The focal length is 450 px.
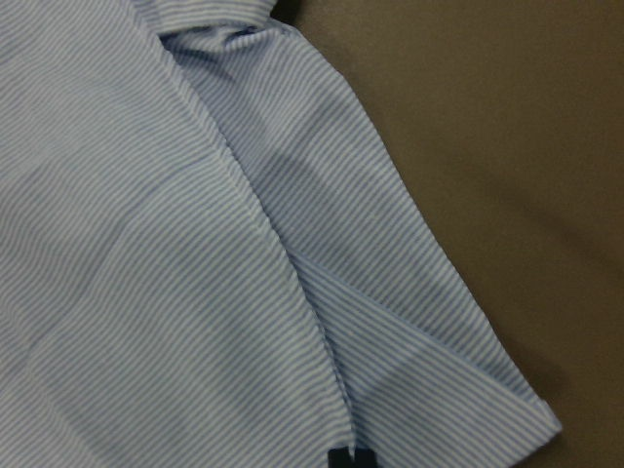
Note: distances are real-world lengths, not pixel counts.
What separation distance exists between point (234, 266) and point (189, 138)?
6.0 cm

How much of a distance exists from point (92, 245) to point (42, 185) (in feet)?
0.13

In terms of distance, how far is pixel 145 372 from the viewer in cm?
17.7

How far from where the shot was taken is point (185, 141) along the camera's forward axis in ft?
0.63

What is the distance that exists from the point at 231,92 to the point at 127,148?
51mm

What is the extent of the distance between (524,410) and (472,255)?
55mm

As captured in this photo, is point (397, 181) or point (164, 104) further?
point (164, 104)

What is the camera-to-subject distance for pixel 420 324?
171 mm

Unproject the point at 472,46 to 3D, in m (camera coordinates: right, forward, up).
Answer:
(0.061, 0.172, 0.071)

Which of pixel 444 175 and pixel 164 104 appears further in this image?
pixel 164 104

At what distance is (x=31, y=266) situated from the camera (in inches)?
7.78

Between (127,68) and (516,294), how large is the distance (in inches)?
7.51

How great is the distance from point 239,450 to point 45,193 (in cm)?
13.6

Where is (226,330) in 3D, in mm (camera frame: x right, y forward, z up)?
(-33, 172, -37)

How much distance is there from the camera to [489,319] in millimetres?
164

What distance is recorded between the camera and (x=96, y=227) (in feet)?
0.61

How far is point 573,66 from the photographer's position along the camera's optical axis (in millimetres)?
163

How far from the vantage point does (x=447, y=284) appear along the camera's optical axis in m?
0.17

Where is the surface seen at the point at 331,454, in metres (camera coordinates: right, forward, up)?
(0.006, 0.155, -0.076)

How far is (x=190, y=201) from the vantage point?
0.587 ft

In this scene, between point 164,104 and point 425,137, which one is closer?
point 425,137
